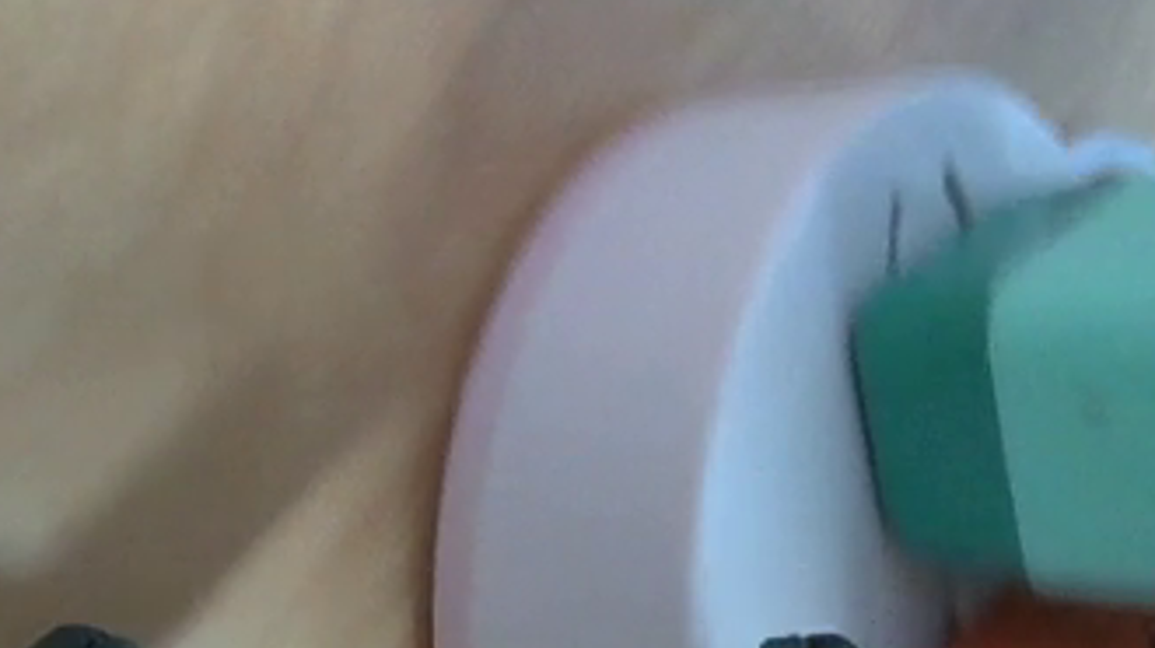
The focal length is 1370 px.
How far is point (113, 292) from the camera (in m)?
0.10
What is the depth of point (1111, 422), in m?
0.10
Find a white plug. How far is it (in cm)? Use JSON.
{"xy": [656, 478], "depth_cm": 10.7}
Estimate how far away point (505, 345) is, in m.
0.12
